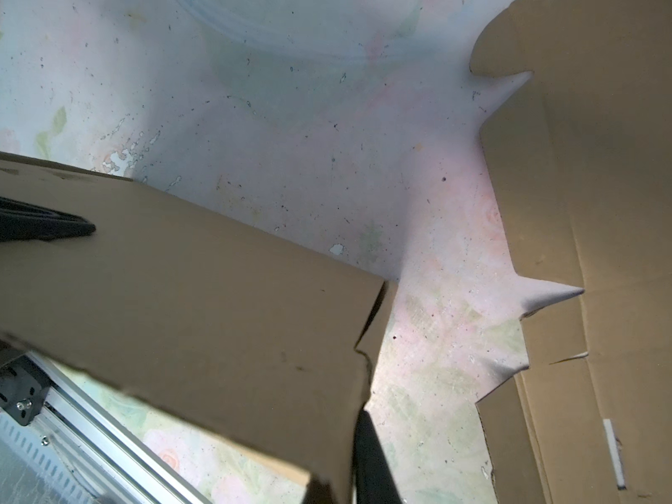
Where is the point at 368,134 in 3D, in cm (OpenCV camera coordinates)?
(2.9, -9.4, 24.6)

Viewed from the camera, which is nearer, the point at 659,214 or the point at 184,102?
the point at 659,214

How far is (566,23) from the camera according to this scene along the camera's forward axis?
0.205m

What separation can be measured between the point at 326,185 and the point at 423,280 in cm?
11.7

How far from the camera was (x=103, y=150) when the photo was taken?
31.2cm

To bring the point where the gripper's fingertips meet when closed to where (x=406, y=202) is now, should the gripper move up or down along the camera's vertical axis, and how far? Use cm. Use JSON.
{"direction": "up", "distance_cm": 9.3}

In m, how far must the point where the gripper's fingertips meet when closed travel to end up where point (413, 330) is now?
0.170

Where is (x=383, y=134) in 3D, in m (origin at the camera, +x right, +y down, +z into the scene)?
(0.041, -0.092, 0.243)

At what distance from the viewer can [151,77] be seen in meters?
0.292

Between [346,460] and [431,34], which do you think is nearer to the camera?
[346,460]

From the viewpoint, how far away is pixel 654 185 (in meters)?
0.198

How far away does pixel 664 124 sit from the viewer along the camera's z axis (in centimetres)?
19.4

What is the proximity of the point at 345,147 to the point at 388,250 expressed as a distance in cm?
9.2

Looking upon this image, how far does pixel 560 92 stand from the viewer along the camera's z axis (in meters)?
0.208

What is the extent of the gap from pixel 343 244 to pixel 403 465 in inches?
7.98

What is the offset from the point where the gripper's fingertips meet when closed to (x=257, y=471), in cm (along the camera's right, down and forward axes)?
(-8.6, 16.5, 20.5)

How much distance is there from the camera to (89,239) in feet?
0.435

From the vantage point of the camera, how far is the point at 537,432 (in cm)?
22.7

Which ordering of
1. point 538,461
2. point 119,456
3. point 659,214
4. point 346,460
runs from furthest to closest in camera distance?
point 119,456 > point 538,461 > point 659,214 > point 346,460

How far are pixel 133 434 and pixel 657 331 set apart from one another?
0.516m

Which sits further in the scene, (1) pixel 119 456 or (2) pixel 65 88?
(1) pixel 119 456

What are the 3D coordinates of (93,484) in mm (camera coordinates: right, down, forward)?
(-297, 266, 348)

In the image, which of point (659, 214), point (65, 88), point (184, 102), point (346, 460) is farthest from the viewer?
point (65, 88)

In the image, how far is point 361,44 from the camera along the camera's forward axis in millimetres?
243

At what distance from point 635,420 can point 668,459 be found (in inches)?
1.49

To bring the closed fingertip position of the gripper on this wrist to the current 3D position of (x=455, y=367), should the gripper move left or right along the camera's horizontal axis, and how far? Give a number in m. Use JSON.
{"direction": "right", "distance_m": 0.103}

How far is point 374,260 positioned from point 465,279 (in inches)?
3.06
